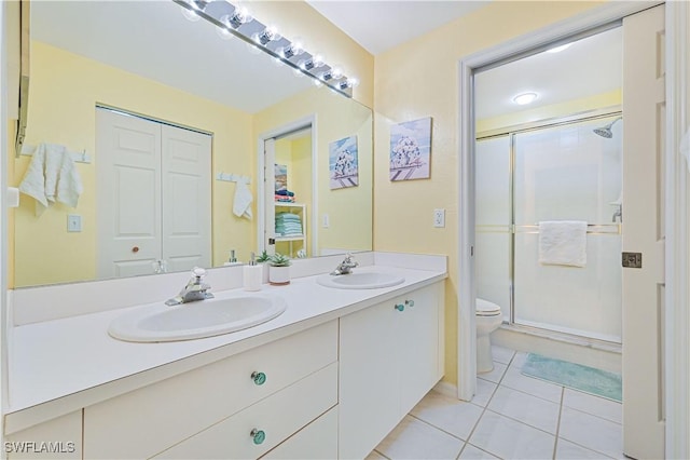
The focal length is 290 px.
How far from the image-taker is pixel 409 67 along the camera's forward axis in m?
1.94

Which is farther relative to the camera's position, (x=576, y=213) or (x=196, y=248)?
(x=576, y=213)

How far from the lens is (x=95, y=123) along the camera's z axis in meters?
0.97

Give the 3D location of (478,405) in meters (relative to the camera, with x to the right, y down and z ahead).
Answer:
(0.76, 1.00, 1.66)

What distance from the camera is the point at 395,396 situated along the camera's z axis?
1.32m

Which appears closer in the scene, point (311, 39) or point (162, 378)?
point (162, 378)

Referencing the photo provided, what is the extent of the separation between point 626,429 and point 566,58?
216cm

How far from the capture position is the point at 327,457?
0.98 meters

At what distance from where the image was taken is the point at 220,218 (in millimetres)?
1315

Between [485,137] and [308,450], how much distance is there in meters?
3.10

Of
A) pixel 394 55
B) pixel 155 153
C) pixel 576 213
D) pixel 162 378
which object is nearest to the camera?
pixel 162 378

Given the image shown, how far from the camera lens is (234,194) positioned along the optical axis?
137 cm

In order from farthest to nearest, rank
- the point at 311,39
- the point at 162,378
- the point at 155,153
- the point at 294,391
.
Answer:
the point at 311,39, the point at 155,153, the point at 294,391, the point at 162,378

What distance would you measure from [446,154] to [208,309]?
151 cm

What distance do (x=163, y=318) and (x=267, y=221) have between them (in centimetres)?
71

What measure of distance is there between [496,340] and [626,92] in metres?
2.09

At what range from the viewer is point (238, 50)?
1.37m

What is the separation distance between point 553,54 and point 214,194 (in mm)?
2299

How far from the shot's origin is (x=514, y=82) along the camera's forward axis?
2.29 metres

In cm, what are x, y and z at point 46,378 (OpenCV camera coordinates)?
(-55, 27, 54)

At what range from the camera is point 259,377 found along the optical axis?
766mm

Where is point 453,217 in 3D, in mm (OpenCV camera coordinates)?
(646, -74, 1729)

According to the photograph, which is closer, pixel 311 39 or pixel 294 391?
pixel 294 391
